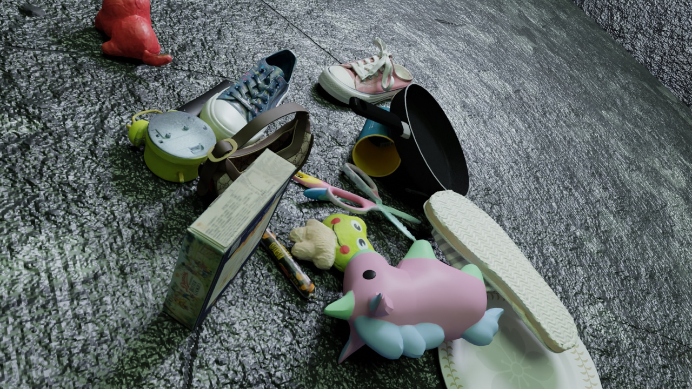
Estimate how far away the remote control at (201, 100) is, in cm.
73.0
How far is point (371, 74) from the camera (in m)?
0.90
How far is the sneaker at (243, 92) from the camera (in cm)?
73.6
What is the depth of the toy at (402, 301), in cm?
58.6
